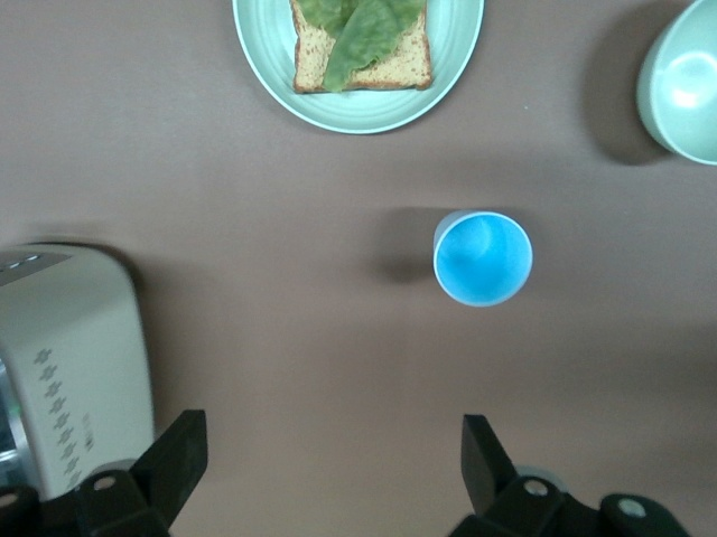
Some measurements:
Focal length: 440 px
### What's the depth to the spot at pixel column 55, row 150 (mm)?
Roughly 399 millimeters.

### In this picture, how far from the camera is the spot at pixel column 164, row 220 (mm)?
The camera is 418 millimeters from the spot at pixel column 164, row 220.

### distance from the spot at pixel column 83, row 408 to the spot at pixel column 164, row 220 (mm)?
Roughly 179 millimeters in a straight line.

